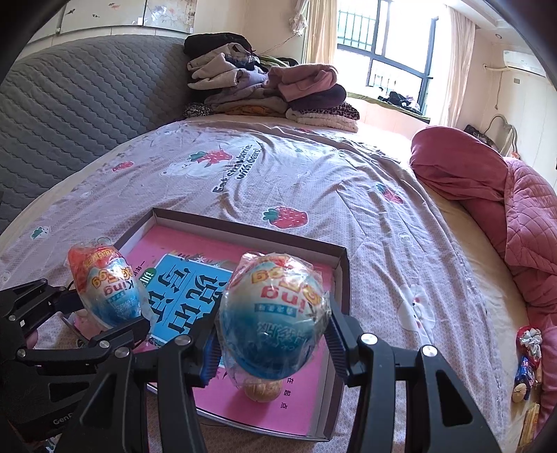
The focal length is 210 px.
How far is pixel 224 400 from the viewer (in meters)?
0.15

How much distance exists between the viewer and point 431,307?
0.24m

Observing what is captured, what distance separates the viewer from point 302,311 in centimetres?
8.4

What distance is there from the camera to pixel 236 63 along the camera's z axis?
0.89 m

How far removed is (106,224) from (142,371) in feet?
1.18

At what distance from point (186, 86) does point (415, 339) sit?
146.8cm

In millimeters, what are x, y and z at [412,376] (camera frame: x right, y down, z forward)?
(55, 54, 61)

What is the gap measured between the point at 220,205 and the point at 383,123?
265.5cm

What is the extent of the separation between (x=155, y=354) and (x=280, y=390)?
11.5cm

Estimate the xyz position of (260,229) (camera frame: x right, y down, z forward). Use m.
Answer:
(-0.021, -0.020, 0.284)

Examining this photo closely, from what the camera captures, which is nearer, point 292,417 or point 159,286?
point 292,417

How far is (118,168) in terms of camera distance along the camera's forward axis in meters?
0.45

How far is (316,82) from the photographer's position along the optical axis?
0.81m

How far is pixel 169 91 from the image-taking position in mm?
838

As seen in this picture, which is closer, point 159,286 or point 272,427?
point 272,427

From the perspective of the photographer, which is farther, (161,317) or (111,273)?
(161,317)

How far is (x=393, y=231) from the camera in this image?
349 mm

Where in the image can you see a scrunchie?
(532, 338)
